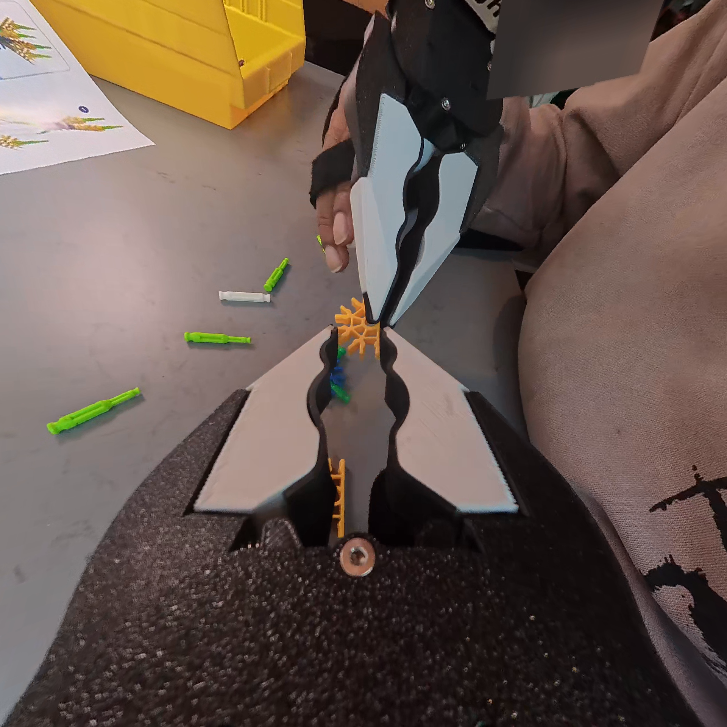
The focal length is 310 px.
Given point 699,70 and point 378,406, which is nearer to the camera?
point 378,406

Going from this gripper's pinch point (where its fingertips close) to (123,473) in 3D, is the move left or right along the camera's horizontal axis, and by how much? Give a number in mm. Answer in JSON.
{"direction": "left", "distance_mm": 112}

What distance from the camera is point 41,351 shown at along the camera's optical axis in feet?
0.528

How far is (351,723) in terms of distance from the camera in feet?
0.120

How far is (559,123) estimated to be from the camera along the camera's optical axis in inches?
11.67

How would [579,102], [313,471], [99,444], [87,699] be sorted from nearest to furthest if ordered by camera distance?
[87,699]
[313,471]
[99,444]
[579,102]

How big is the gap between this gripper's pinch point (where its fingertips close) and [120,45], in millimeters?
385

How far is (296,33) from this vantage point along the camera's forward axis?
1.296 feet

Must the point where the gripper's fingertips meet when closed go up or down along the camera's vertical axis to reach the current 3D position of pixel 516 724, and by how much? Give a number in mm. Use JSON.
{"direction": "down", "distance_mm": 58}

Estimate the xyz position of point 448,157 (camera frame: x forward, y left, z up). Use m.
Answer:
(0.157, -0.043, 0.106)

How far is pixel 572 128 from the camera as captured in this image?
11.40 inches

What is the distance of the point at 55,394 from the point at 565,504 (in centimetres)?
21.6

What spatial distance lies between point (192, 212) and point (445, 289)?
0.738 ft

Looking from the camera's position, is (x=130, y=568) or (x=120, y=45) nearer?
(x=130, y=568)

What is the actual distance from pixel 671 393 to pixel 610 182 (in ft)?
0.799

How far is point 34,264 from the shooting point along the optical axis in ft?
0.611

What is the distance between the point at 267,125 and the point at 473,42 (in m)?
0.288

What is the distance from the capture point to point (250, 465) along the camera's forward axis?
7.2 centimetres

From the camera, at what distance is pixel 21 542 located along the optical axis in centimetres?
12.2

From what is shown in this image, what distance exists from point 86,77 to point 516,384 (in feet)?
1.512

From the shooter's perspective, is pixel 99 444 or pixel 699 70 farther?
pixel 699 70

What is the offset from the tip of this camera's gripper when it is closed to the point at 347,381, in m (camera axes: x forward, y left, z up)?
(0.050, 0.011, -0.026)

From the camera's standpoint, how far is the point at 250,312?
211mm

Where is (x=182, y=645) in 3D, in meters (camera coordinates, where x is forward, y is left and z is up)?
(0.042, 0.025, -0.039)

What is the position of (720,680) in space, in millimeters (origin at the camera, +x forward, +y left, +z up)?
(133, -156, -138)

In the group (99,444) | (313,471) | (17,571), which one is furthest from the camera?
(99,444)
